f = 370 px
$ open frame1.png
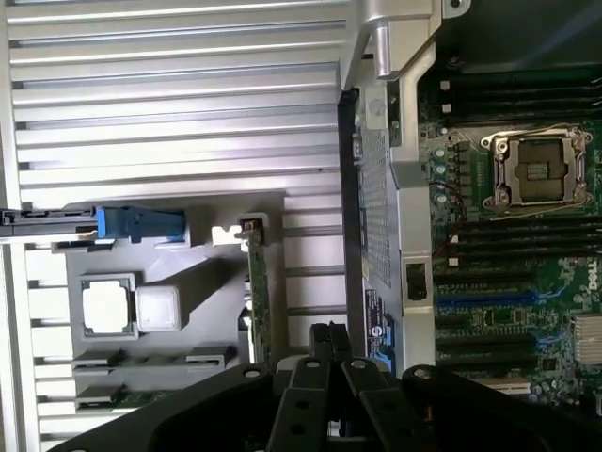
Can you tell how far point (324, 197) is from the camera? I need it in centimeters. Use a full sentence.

The range from the camera to point (324, 197) is 36.2 cm.

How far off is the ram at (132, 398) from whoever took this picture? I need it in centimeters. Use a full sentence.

In camera coordinates, the ram at (132, 398) has a depth of 35.8 cm.

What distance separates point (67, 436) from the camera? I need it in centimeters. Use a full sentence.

The camera sees point (67, 436) at a depth of 38.0 cm.

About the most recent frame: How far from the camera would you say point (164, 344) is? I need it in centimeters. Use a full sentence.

The image puts point (164, 344) at a depth of 36.2 cm.

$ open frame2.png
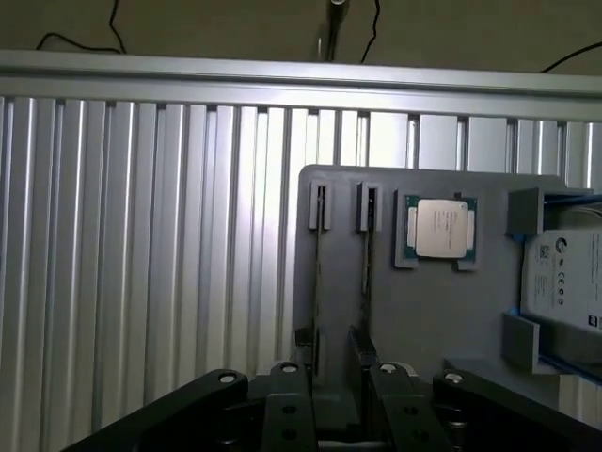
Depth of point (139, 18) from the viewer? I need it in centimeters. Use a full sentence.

By my estimate, point (139, 18) is 112.7 cm from the camera.

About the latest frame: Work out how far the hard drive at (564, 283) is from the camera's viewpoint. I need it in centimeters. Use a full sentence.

The hard drive at (564, 283) sits 23.2 cm from the camera.

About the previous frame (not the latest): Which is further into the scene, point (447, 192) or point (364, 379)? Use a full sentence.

Out of point (447, 192) and point (364, 379), the one further from the camera is point (447, 192).

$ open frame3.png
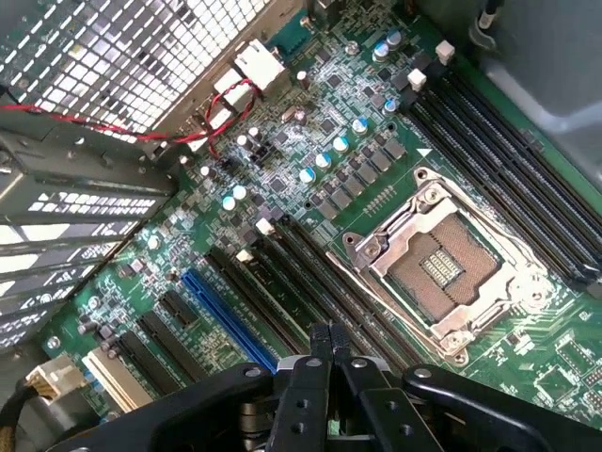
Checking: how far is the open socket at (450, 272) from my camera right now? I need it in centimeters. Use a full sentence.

The depth of the open socket at (450, 272) is 21.3 cm.

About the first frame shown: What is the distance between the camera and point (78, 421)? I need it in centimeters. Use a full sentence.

The camera is separated from point (78, 421) by 37.8 cm.

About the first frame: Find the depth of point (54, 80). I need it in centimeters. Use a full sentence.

The depth of point (54, 80) is 36.6 cm.

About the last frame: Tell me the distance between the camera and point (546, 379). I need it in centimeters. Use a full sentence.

The estimated depth of point (546, 379) from the camera is 20.8 cm.

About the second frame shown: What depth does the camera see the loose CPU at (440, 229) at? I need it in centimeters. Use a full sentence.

The image puts the loose CPU at (440, 229) at a depth of 26.9 cm.

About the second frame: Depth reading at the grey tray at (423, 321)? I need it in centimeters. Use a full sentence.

The grey tray at (423, 321) appears at a camera distance of 28.1 cm.

